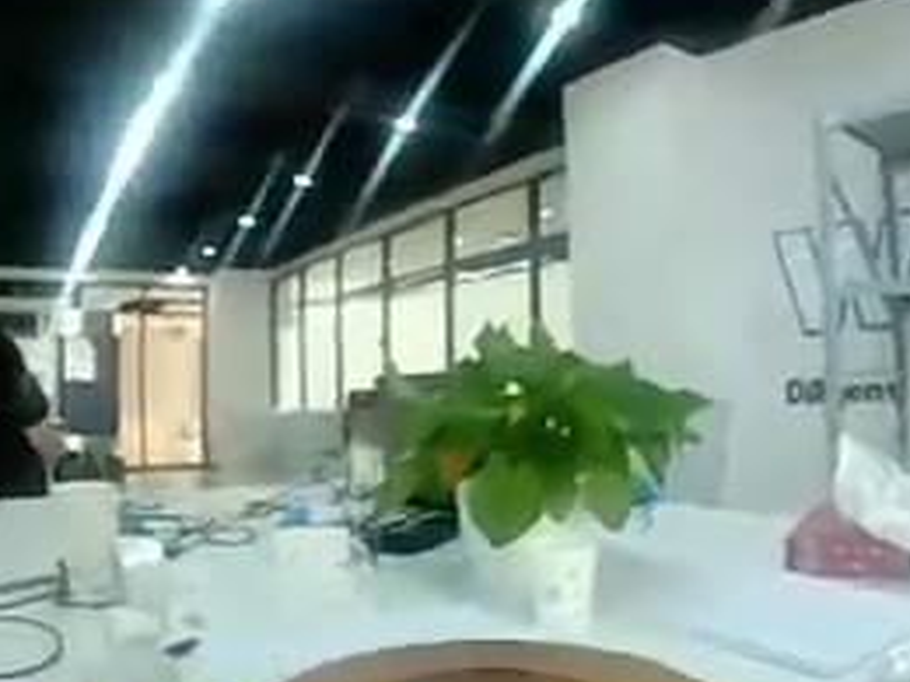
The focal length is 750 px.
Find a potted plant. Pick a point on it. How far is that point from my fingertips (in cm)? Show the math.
Where the fingertips would meet: pixel (576, 664), depth ≈ 12.8 cm
Potted plant: pixel (540, 438), depth ≈ 78.1 cm
Ahead = object depth - fingertip depth = 78.1 - 12.8 = 65.3 cm
Right of the fingertips ≈ 1.6 cm
Down from the fingertips ≈ 2.8 cm
Total distance = √(ahead² + right² + down²) = √(65.3² + 1.6² + 2.8²) = 65.4 cm
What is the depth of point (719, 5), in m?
3.185
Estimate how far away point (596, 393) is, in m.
0.771
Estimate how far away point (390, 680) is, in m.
0.108
